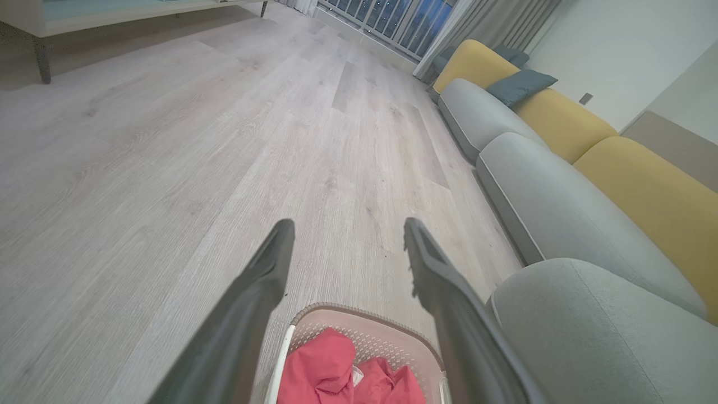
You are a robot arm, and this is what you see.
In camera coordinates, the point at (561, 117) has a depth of 207.6 centimeters.
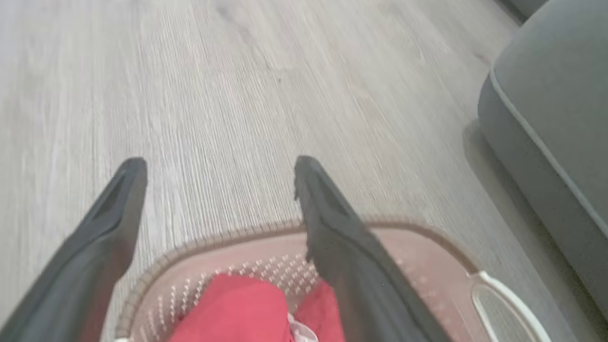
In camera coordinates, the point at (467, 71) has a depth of 82.0 centimeters.
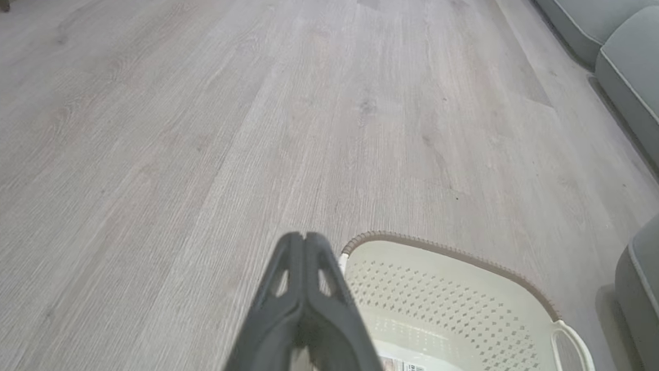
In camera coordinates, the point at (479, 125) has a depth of 116.6 centimeters.
